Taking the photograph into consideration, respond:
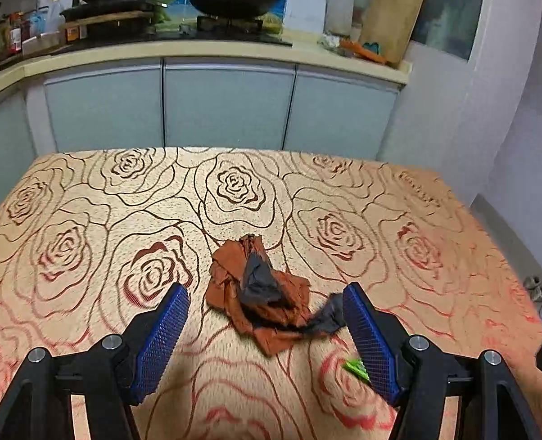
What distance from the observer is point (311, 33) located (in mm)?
1071

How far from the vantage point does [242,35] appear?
0.73 m

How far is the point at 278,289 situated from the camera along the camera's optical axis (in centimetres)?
13.9

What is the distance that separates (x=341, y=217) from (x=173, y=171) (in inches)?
7.70

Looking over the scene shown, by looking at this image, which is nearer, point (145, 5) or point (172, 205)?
point (172, 205)

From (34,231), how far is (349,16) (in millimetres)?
1317

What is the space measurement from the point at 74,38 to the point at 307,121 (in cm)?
102.3

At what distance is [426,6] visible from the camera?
22.78 inches

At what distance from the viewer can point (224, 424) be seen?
127 millimetres

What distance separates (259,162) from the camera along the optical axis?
1.124 ft

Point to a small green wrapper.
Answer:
(356, 369)

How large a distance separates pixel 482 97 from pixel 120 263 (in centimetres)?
86.7

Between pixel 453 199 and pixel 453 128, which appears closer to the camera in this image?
pixel 453 199

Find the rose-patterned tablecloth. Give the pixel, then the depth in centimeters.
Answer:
(83,235), 21.3 centimeters

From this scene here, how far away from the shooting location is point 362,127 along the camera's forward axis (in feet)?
2.81

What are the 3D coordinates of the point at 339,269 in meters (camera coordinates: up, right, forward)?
(-0.043, 0.059, 0.232)

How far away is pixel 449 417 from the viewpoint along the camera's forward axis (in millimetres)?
133

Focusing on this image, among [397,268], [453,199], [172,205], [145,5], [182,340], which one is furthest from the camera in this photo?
[145,5]

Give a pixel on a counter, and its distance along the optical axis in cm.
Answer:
(219, 51), 60.8 cm

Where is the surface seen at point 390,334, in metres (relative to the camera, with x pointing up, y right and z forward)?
(-0.037, 0.040, 0.080)
